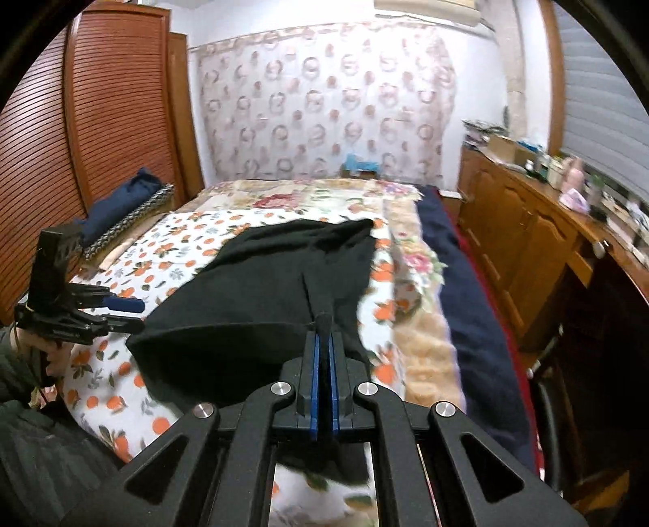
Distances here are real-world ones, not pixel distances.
dist the spot at pixel (299, 170) to the spot at pixel (261, 148)? 40 cm.
If you measured from the camera, would the spot at pixel (261, 148) or the spot at pixel (378, 346) be closer? The spot at pixel (378, 346).
In this picture, how far from the camera is the spot at pixel (267, 160)? 206 cm.
Compared with the spot at pixel (299, 170), is the spot at pixel (429, 158) closer to the camera? Yes.
I'd like the distance from the camera to the spot at pixel (220, 117). 183 cm.
Can you tell how far the spot at pixel (447, 202) is from the camera? 191 cm.
